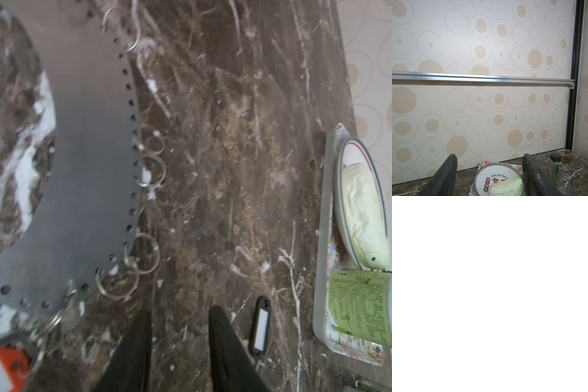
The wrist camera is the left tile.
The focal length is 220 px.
In the wrist camera view, aligning the jaws with the black-tagged key at (260,326) takes a move of 0.073 m right and 0.098 m down.
The fingertips would draw even with the black-tagged key at (260,326) after a forward move of 0.062 m.
